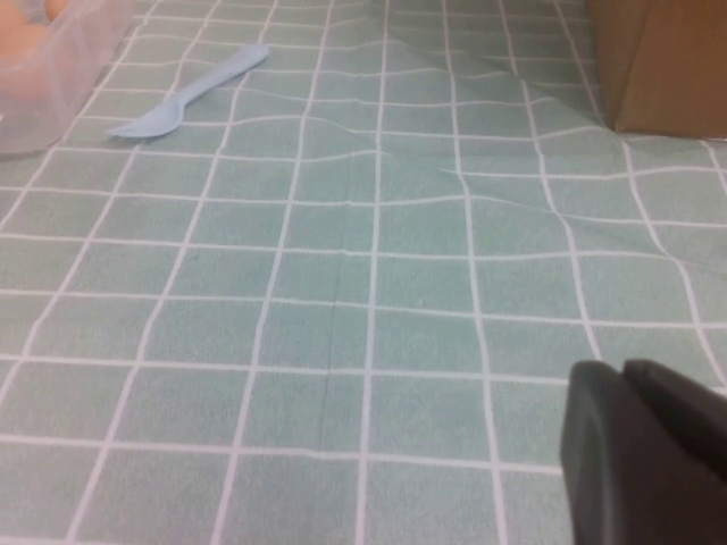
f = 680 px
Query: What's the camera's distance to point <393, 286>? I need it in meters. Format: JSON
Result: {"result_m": 0.316}
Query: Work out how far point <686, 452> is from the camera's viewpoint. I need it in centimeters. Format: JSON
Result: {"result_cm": 8.2}
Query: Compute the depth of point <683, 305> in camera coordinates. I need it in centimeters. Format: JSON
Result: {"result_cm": 30.7}
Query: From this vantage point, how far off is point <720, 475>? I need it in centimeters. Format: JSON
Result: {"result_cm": 7.6}
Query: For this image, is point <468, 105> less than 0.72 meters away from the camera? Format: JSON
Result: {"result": true}
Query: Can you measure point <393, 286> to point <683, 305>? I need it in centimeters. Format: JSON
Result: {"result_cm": 12.8}
